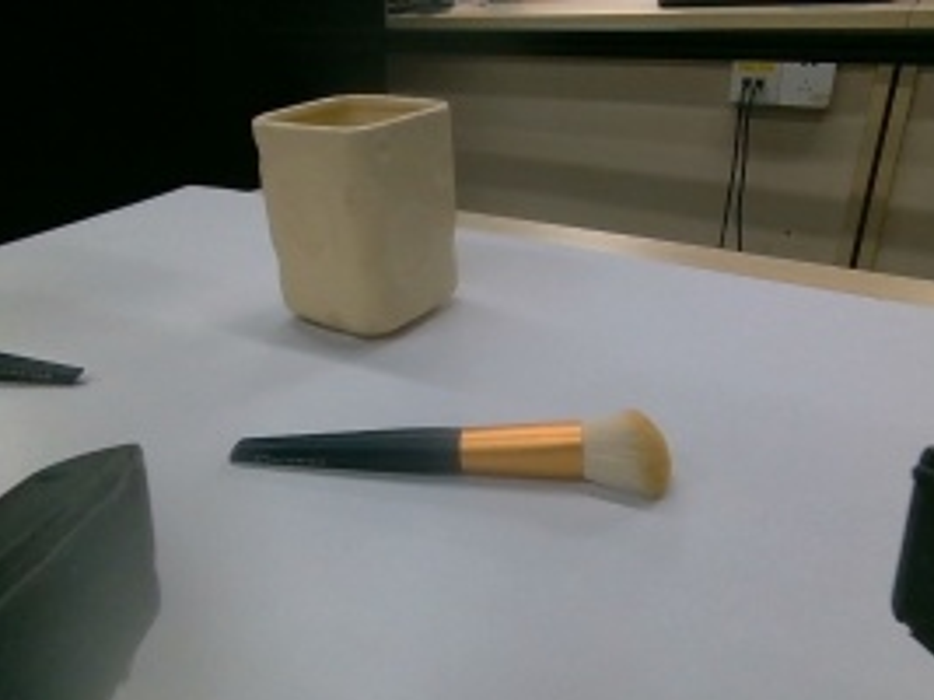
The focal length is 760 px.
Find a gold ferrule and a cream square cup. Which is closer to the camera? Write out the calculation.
Gold ferrule: pixel (533, 449), depth ≈ 28.4 cm
Cream square cup: pixel (355, 148), depth ≈ 34.8 cm
Compare the depths: 28.4 < 34.8
Closer to the camera: gold ferrule
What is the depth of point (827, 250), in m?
1.439
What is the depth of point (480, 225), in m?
0.628
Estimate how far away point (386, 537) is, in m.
0.268
